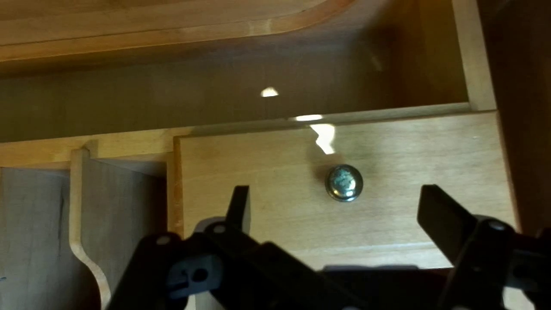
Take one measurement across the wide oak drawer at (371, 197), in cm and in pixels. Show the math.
True span ≈ 20.1 cm
Edge pixels: (183, 213), (509, 186)
Apparent span = √((509 - 183)² + (213 - 186)²) = 327 px
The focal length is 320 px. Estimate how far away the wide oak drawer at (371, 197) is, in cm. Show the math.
Depth = focal length × true span / apparent span = 320 × 20.1 / 327 = 19.7 cm
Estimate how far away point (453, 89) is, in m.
0.236
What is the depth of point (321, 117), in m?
0.221
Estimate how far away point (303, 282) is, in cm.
8.1
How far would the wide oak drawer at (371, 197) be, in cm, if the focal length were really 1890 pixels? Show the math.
Depth = focal length × true span / apparent span = 1890 × 20.1 / 327 = 116.2 cm
